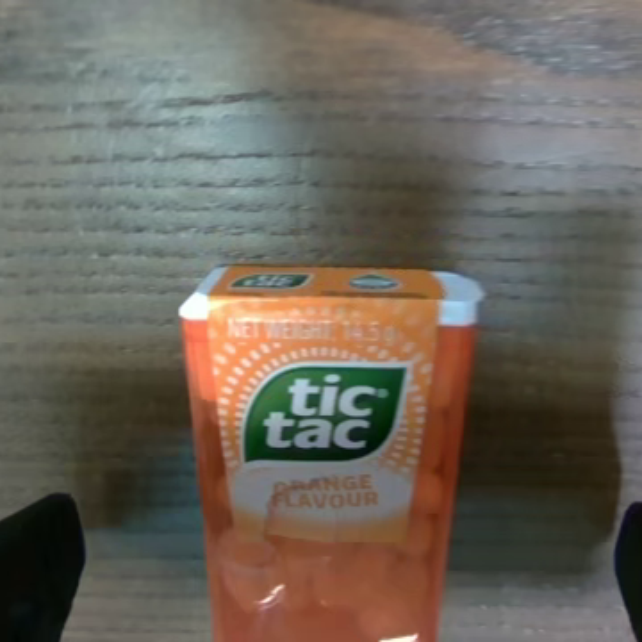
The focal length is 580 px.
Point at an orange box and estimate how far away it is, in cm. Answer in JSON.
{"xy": [327, 346], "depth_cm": 7.5}
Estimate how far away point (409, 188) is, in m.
0.081
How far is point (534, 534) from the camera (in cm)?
10.0
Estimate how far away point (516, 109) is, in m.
0.078
